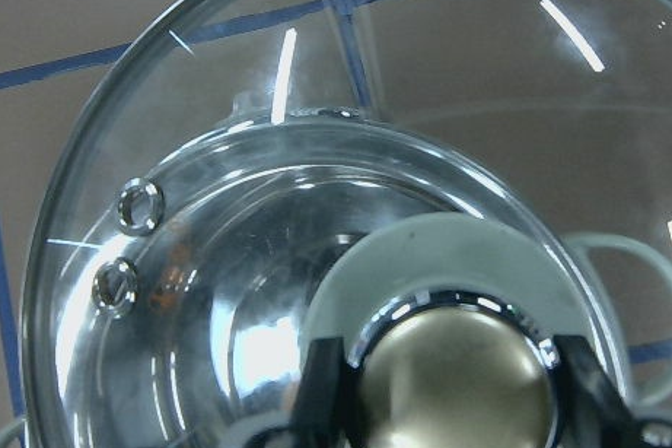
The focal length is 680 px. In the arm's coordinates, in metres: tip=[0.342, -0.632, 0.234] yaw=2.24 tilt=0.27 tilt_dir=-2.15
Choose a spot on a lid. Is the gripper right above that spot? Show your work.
Lid: at (385, 72)
Where the gripper would land: (446, 374)
Error right in the image ≈ -0.038 m
Error up in the image ≈ 0.126 m
Image right, in the arm's axes = (cos(yaw), sin(yaw)) = (cos(2.24), sin(2.24)) = (-0.620, 0.784)
Image up, in the arm's axes = (-sin(yaw), cos(yaw)) = (-0.784, -0.620)
Move = error right * image right + error up * image up = -0.038 * (-0.620, 0.784) + 0.126 * (-0.784, -0.620) = (-0.075, -0.108) m
New position = tip + move = (0.342, -0.632) + (-0.075, -0.108) = (0.267, -0.740) m
Distance to move = sqrt((-0.075)^2 + (-0.108)^2) = 0.131 m
Lined up (within 0.02 m)? 0.131 >= 0.02, so no
